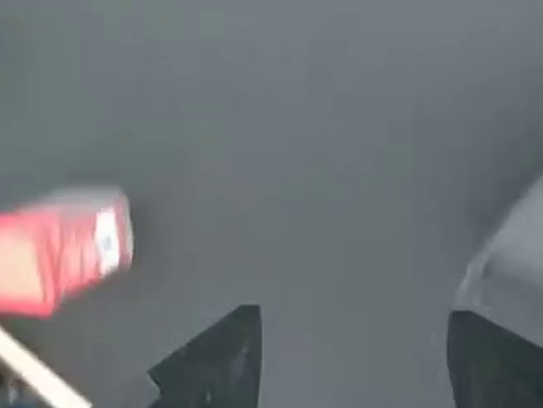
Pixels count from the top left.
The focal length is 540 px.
| the point at (x=370, y=204) z distance from camera | 31.6 cm |
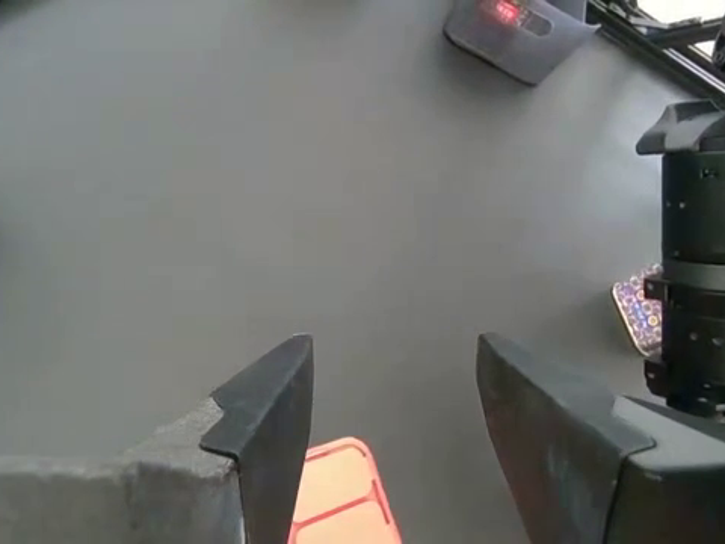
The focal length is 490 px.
| the point at (x=490, y=203) z distance from camera | 43.0 cm |
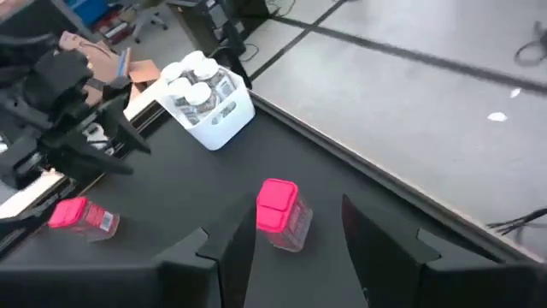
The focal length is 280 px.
| the point at (x=198, y=256) z distance from camera | 6.0 cm |
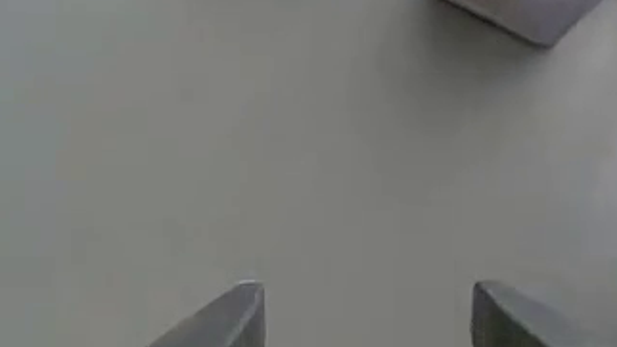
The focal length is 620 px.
| the point at (x=499, y=75) z distance from camera | 49.5 cm |
